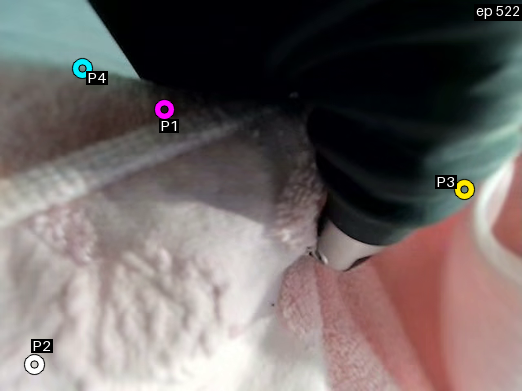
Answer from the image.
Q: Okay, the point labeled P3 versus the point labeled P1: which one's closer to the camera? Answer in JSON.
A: {"value": "point labeled P3"}
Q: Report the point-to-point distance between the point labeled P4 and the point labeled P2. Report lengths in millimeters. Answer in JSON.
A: {"value_mm": 86}
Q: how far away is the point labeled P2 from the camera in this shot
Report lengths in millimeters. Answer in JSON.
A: {"value_mm": 72}
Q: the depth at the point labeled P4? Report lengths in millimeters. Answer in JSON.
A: {"value_mm": 73}
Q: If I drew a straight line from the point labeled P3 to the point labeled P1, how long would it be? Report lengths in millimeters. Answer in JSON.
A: {"value_mm": 87}
